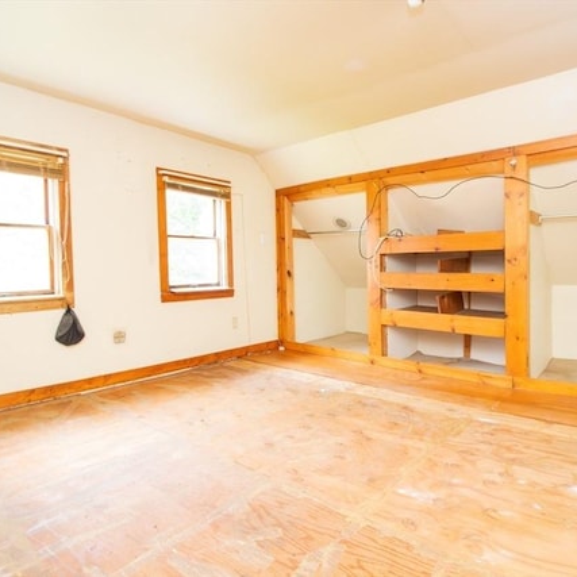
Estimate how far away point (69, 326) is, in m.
2.965
